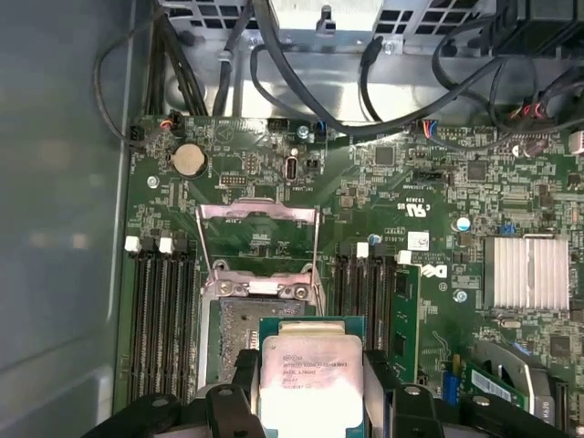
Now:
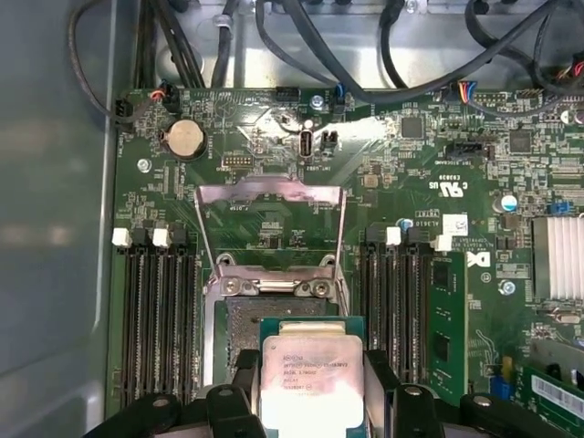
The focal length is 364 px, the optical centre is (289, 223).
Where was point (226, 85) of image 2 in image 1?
[226, 112]
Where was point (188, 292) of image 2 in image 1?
[188, 292]
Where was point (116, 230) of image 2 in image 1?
[128, 238]
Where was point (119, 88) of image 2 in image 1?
[133, 115]
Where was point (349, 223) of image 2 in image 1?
[327, 237]
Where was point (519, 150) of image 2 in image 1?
[476, 178]
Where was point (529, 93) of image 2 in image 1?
[486, 129]
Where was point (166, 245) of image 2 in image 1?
[170, 251]
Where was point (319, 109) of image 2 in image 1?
[305, 138]
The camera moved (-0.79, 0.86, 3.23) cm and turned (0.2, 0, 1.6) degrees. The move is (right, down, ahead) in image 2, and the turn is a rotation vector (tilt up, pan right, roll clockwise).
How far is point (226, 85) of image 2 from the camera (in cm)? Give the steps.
In image 1: (226, 112)
Lens distortion: small
Corrected for the turn = (226, 112) rotated by (-0.2, 0, -1.6) degrees = (223, 115)
Shift in y = 115 − 85 = 30 px
Pixels from centre = 115 − 223 = -108 px
Depth = (focal length × move down − pixels from centre × move ahead) / shift = (364 × 0.86 − (-108) × 3.23) / 30 = (313.04 − (-348.84)) / 30 = 661.88 / 30 = 22.1 cm
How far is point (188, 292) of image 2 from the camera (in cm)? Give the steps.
In image 1: (188, 292)
Lens distortion: small
Corrected for the turn = (188, 292) rotated by (-0.2, 0, -1.6) degrees = (190, 296)
Shift in y = 296 − 292 = 4 px, too small to triangulate
Depth ≈ 19.1 cm
